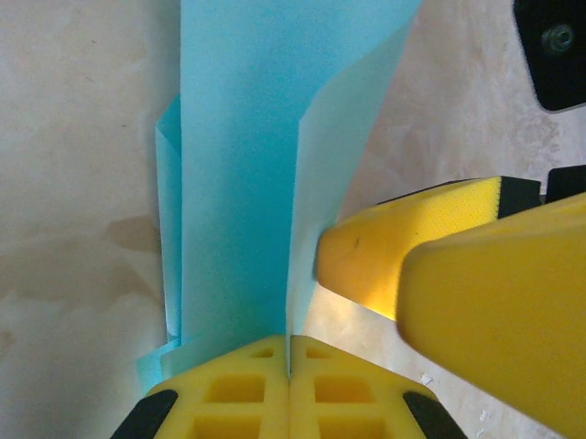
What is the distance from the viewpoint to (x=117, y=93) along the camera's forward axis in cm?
7.3

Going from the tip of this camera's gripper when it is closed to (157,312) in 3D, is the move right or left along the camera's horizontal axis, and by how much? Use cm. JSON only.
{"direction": "left", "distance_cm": 2.9}

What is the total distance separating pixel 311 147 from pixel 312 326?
5.4cm

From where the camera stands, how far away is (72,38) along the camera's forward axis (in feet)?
0.222

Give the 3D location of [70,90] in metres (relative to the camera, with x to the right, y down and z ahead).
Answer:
(-0.041, -0.025, 0.067)

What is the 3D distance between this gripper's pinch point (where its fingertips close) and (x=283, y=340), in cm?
1.0

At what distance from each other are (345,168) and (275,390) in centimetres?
7.4

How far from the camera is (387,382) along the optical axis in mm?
67

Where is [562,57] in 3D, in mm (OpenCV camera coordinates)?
(88, -53, 114)

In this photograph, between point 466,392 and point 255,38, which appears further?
point 466,392

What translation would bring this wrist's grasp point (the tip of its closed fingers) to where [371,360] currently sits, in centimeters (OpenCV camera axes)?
(3.0, 1.7, 3.8)

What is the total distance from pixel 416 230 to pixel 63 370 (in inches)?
3.38

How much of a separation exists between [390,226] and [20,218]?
0.081 m

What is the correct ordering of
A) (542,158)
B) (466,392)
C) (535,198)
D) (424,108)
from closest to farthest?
1. (535,198)
2. (424,108)
3. (466,392)
4. (542,158)

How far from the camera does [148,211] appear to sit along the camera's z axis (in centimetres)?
7.7

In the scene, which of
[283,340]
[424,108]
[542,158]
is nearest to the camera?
[283,340]

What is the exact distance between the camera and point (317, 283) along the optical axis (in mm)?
111

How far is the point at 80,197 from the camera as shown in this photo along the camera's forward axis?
0.222 ft

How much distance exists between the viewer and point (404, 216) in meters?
0.097

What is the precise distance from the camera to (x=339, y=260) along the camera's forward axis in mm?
100

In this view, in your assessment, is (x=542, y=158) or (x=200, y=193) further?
(x=542, y=158)

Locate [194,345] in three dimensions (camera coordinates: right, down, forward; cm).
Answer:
(-2.1, 2.8, 8.1)

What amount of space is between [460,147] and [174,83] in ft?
0.539

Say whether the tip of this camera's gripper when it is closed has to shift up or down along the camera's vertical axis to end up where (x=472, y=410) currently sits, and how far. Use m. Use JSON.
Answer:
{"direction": "down", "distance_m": 0.070}

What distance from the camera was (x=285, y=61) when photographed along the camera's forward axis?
0.083 meters

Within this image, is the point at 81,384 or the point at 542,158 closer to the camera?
the point at 81,384
